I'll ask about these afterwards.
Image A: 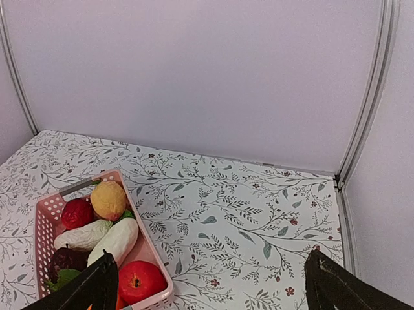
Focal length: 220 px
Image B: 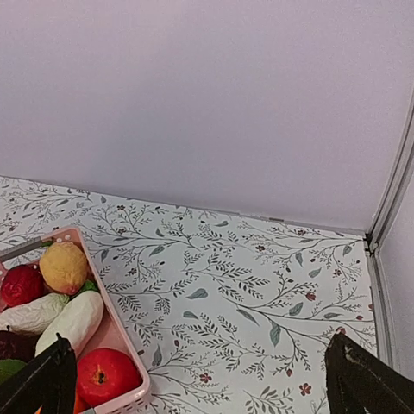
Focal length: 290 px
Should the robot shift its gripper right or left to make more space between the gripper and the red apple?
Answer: right
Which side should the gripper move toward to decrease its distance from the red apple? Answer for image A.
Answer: left
